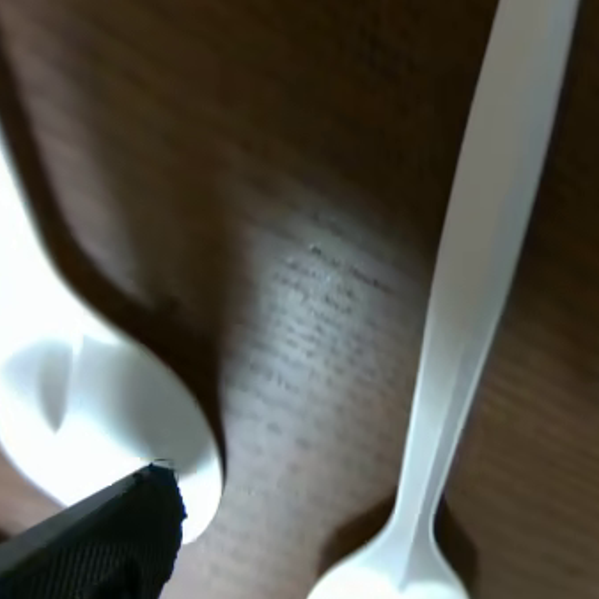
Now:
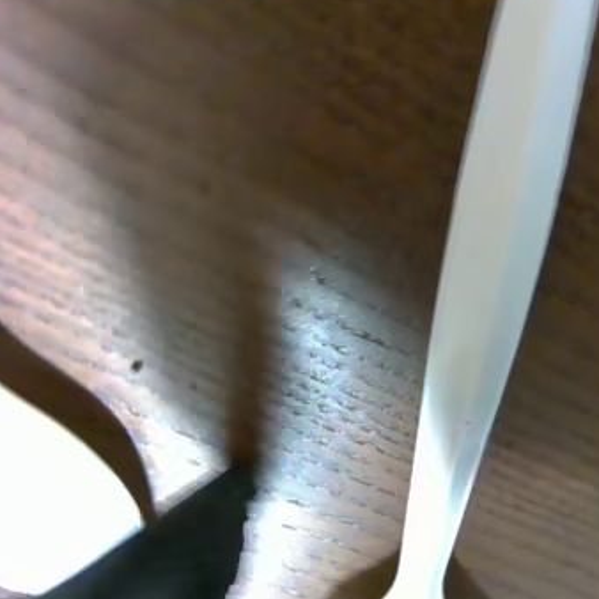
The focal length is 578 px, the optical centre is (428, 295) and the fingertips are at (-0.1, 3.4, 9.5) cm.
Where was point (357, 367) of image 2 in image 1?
[365, 313]
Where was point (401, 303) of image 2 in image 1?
[407, 256]
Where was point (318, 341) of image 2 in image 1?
[332, 286]
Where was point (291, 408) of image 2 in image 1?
[306, 349]
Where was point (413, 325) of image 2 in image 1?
[418, 278]
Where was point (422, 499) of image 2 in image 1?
[417, 441]
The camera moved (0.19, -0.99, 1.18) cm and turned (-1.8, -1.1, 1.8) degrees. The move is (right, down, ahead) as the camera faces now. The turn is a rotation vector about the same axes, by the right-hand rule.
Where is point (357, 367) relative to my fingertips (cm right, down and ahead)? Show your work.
Match in image 1: (365, 313)
Lens distortion: small
Without the rotation = (365, 313) rotated by (1.8, 1.1, -1.8) degrees = (377, 297)
Shift in y = 297 - 367 = -70 px
Pixels from centre = 297 - 295 = 2 px
Depth = (focal length * move down - pixels from centre * move ahead) / shift = (578 * (-0.99) - 2 * 1.18) / (-70) = (-572.22 - 2.36) / (-70) = -574.58 / (-70) = 8.2 cm
Right of the camera = (x - centre x) * depth / focal length = (357 - 428) * 8.2 / 578 = -1.0 cm
Down from the camera = (y - centre y) * depth / focal length = (367 - 295) * 8.2 / 578 = 1.0 cm
From the fingertips = (right, down, depth) - fingertips = (-1.0, 1.0, 8.2) - (-0.1, 3.4, 9.5) = (-0.9, -2.4, -1.3) cm
Is that point where the fingertips would close? no
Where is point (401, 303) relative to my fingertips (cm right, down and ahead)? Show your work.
Match in image 1: (407, 256)
Lens distortion: small
Without the rotation = (407, 256) rotated by (1.8, 1.1, -1.8) degrees = (417, 238)
Shift in y = 238 - 303 = -65 px
Pixels from centre = 238 - 295 = -57 px
Depth = (focal length * move down - pixels from centre * move ahead) / shift = (578 * (-0.99) - (-57) * 1.18) / (-65) = (-572.22 - (-67.26)) / (-65) = -504.96 / (-65) = 7.8 cm
Right of the camera = (x - centre x) * depth / focal length = (401 - 428) * 7.8 / 578 = -0.4 cm
Down from the camera = (y - centre y) * depth / focal length = (303 - 295) * 7.8 / 578 = 0.1 cm
From the fingertips = (right, down, depth) - fingertips = (-0.4, 0.1, 7.8) - (-0.1, 3.4, 9.5) = (-0.3, -3.3, -1.7) cm
Is that point where the fingertips would close? no
